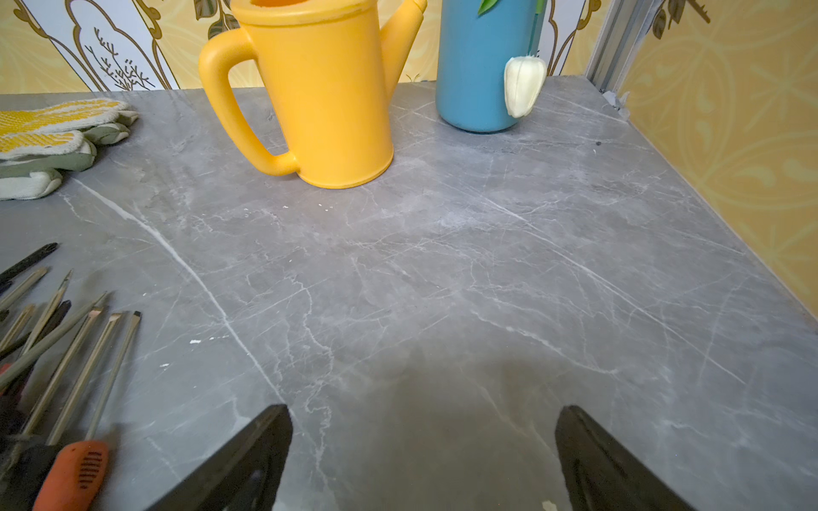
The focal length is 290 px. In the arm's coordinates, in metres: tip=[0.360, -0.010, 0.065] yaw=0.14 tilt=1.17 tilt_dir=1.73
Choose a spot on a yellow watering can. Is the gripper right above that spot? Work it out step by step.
Yellow watering can: pixel (330, 62)
Where the gripper would land: (419, 452)
Gap right in the image ~ -0.056 m
Gap up in the image ~ 0.189 m
Image right, in the arm's axes = (cos(yaw), sin(yaw)) = (cos(0.14), sin(0.14)) = (0.990, 0.140)
Image up, in the arm's axes = (-sin(yaw), cos(yaw)) = (-0.140, 0.990)
Move = gap right * image right + gap up * image up = -0.056 * (0.990, 0.140) + 0.189 * (-0.140, 0.990) = (-0.082, 0.179) m
Target = tip + move = (0.360, -0.010) + (-0.082, 0.179) = (0.278, 0.169) m
Distance to move = sqrt((-0.082)**2 + 0.179**2) = 0.197 m
Lined up (within 0.02 m)? 0.197 >= 0.02, so no
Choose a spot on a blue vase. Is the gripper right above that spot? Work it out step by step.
Blue vase: pixel (484, 39)
Where the gripper would land: (419, 452)
Gap right in the image ~ 0.057 m
Gap up in the image ~ 0.263 m
Image right, in the arm's axes = (cos(yaw), sin(yaw)) = (cos(0.14), sin(0.14)) = (0.990, 0.140)
Image up, in the arm's axes = (-sin(yaw), cos(yaw)) = (-0.140, 0.990)
Move = gap right * image right + gap up * image up = 0.057 * (0.990, 0.140) + 0.263 * (-0.140, 0.990) = (0.020, 0.268) m
Target = tip + move = (0.360, -0.010) + (0.020, 0.268) = (0.380, 0.258) m
Distance to move = sqrt(0.020**2 + 0.268**2) = 0.269 m
Lined up (within 0.02 m)? 0.269 >= 0.02, so no
